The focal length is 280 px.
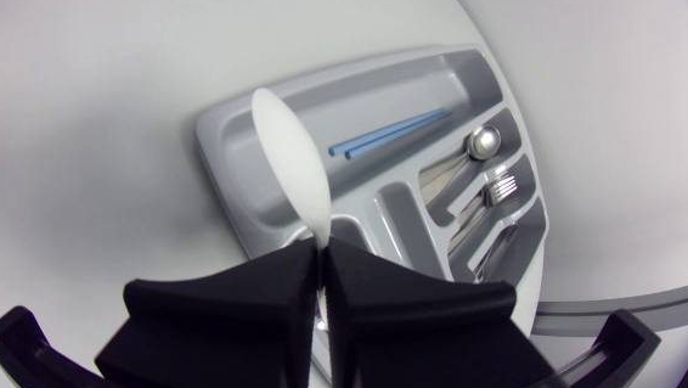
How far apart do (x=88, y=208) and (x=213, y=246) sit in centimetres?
9.4

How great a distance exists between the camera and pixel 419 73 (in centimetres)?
28.9

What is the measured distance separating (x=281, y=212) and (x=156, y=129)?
107 millimetres

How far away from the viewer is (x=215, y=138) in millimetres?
147

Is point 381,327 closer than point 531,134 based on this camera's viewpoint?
Yes

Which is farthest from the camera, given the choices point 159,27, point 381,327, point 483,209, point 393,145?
point 483,209

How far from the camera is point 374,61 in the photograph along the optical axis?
201 mm

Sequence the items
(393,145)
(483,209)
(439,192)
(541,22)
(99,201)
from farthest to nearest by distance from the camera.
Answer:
(541,22) > (483,209) > (439,192) > (393,145) > (99,201)

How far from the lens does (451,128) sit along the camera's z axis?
258 mm

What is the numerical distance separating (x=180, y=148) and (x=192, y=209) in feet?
0.140

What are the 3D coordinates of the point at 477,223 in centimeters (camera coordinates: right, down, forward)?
(16.3, 3.8, 31.0)

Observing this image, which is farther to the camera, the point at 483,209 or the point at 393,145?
the point at 483,209

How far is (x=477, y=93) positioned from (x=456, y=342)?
1.233ft

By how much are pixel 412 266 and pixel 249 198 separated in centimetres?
14.5

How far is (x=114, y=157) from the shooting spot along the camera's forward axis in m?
0.136

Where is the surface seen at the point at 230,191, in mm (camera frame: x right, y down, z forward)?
(-65, -1, 149)

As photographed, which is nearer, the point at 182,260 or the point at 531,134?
the point at 182,260

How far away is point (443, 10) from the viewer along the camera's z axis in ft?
1.277

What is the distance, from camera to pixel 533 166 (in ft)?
1.054

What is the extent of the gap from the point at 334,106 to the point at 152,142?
5.91 inches

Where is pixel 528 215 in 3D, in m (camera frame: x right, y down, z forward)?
(0.276, 0.039, 0.347)

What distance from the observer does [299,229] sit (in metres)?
0.163

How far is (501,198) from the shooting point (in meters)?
0.336
